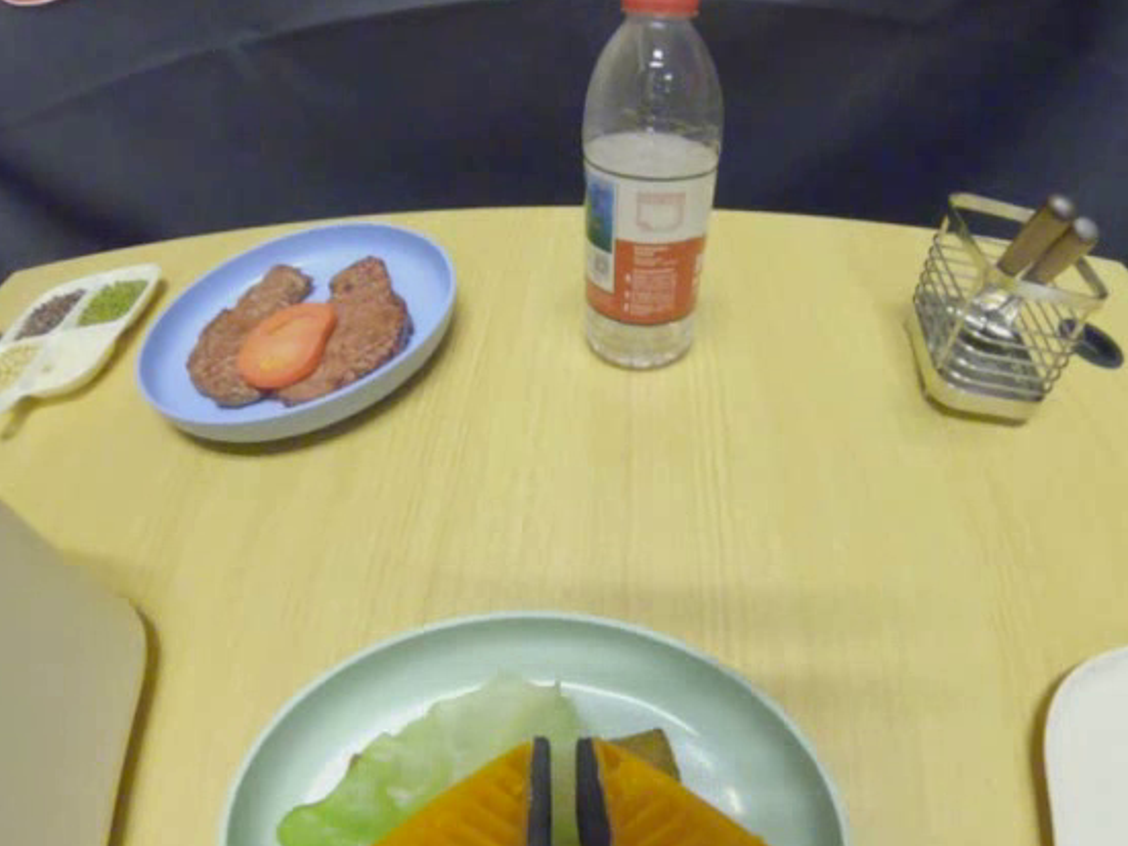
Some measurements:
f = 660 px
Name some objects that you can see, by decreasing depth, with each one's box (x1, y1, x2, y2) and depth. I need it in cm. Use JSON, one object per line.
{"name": "blue plate", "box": [137, 221, 457, 442], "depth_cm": 40.7}
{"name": "brown meat patty", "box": [276, 256, 411, 406], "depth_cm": 37.0}
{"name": "brown meat patty", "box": [186, 264, 313, 408], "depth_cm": 35.0}
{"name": "tomato slice", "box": [235, 301, 336, 391], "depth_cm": 34.6}
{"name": "metal wire basket", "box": [907, 195, 1108, 422], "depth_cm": 29.6}

